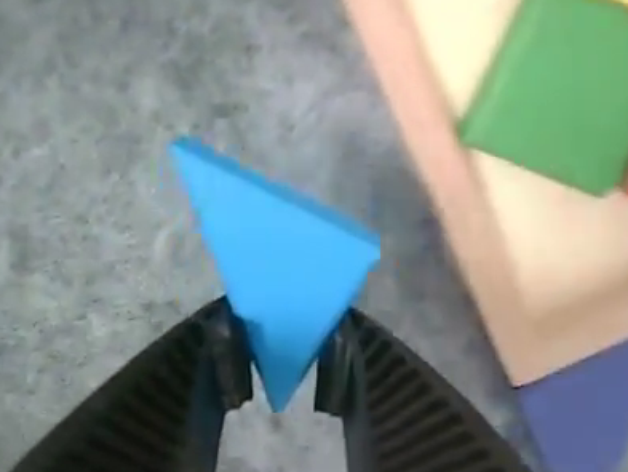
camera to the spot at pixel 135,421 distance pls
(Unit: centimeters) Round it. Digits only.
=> 9
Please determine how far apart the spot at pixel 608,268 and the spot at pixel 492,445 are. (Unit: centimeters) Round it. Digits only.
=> 9
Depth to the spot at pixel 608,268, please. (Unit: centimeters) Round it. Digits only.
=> 17
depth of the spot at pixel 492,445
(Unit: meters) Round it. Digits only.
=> 0.09
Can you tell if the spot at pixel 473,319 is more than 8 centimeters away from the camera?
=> Yep
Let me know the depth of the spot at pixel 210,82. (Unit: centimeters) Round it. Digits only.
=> 14
